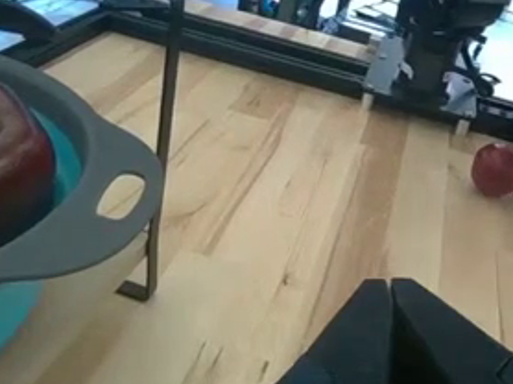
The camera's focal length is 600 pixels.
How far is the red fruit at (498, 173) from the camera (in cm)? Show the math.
Actual size ~ 4.5 cm
Edge pixels: (493, 145), (503, 194)
Size in the image = sqrt((503 - 493)**2 + (194 - 145)**2) = 50 px
Depth = focal length * actual size / size in the image = 600 * 4.5 / 50 = 54.0 cm
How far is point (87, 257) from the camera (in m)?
0.186
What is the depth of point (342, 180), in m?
0.516
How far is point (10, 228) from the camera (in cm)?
22.7
